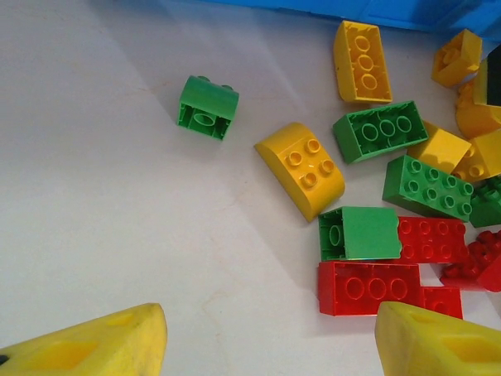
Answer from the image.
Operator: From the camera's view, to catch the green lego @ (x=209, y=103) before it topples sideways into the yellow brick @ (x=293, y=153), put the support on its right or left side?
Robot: right
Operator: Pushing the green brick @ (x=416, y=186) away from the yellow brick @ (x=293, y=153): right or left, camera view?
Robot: right
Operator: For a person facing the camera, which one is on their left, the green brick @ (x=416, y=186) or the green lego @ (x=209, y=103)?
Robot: the green brick
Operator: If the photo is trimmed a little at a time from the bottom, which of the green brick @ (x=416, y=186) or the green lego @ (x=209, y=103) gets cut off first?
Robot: the green brick
